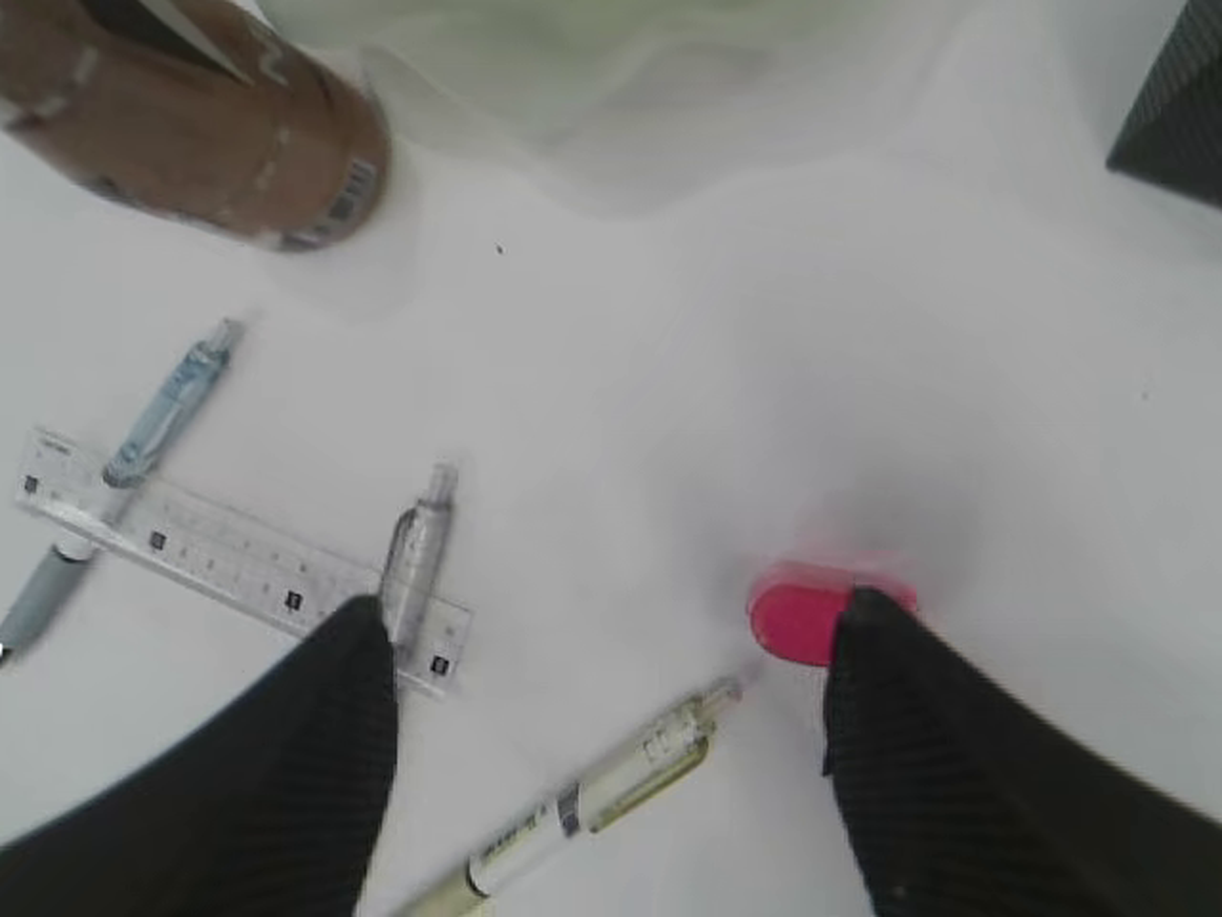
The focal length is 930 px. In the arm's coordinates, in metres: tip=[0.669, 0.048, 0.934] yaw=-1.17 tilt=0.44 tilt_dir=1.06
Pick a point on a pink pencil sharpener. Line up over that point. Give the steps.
Pink pencil sharpener: pixel (800, 618)
Spot straight below the gripper: (739, 469)
Gap right in the image: about 0.019 m
Gap up in the image: about -0.030 m
Image right, in the arm's axes = (cos(yaw), sin(yaw)) = (cos(-1.17), sin(-1.17)) = (0.390, -0.921)
Image up, in the arm's axes = (-sin(yaw), cos(yaw)) = (0.921, 0.390)
Move = gap right * image right + gap up * image up = 0.019 * (0.390, -0.921) + (-0.030) * (0.921, 0.390) = (-0.020, -0.029) m
Goal = tip + move = (0.669, 0.048) + (-0.020, -0.029) = (0.649, 0.019) m
Length of the move = sqrt((-0.020)^2 + (-0.029)^2) = 0.035 m
Lined up before the move (within 0.02 m)? 0.035 >= 0.02, so no
